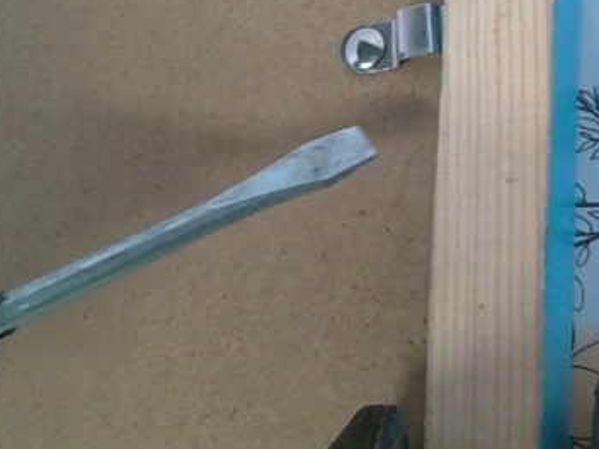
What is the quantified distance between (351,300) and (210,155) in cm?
3.3

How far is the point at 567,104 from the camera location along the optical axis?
0.290 feet

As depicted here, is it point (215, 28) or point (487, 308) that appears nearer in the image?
point (487, 308)

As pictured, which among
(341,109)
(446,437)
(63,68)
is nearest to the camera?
(446,437)

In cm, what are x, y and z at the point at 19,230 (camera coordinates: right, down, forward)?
(-4.6, 0.1, 13.7)

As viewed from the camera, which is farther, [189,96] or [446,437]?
[189,96]

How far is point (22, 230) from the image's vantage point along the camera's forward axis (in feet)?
0.45

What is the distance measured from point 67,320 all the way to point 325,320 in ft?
0.15

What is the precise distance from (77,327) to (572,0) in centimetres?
9.3

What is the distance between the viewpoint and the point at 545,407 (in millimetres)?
82

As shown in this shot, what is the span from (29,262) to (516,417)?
88 mm

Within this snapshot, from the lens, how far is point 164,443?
119 millimetres

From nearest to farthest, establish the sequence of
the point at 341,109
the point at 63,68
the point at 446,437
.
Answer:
the point at 446,437, the point at 341,109, the point at 63,68

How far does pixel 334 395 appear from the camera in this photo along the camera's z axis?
0.10 metres

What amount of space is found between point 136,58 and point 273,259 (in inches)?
1.71

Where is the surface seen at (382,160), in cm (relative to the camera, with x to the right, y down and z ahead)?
(1.2, -0.9, 10.5)

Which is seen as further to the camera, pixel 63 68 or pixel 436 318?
pixel 63 68

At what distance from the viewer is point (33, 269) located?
135mm

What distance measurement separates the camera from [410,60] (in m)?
0.10

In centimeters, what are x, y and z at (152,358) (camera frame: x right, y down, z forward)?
(-2.2, 2.1, 12.2)

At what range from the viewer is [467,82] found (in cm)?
8.9

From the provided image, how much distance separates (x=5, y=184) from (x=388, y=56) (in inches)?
2.89

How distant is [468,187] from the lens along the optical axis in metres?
0.09
